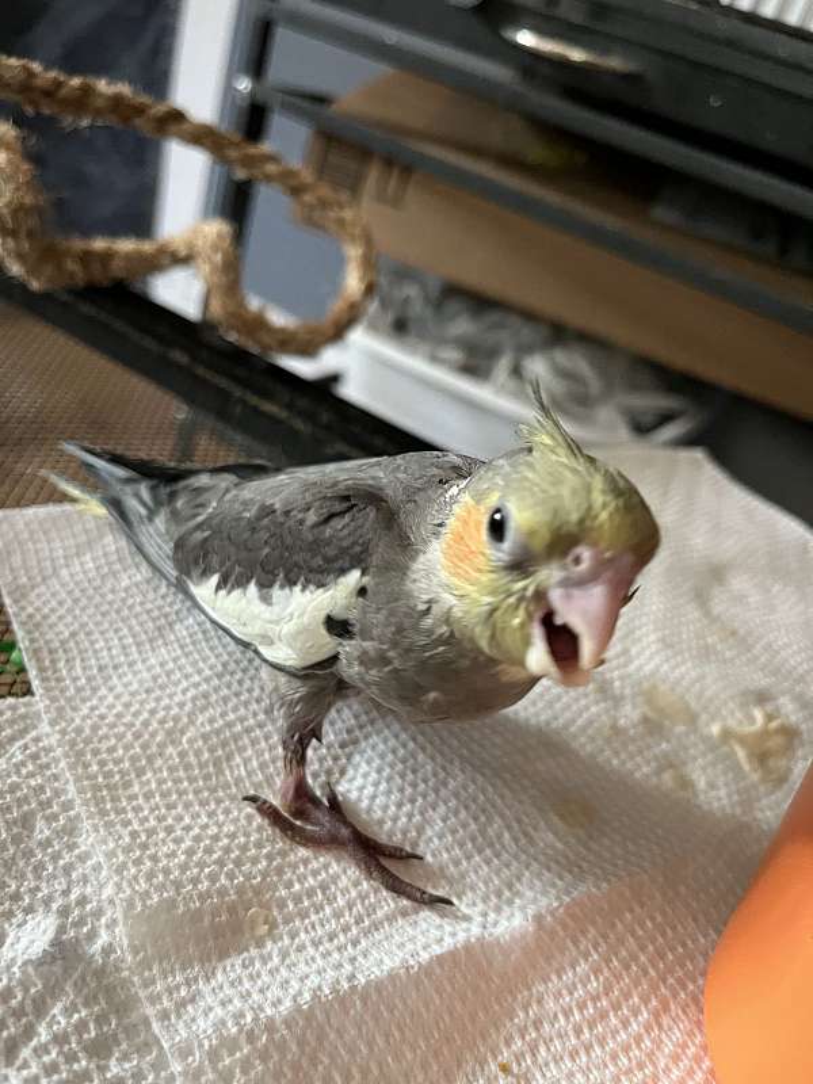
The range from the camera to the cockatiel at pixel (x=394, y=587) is 36 cm.
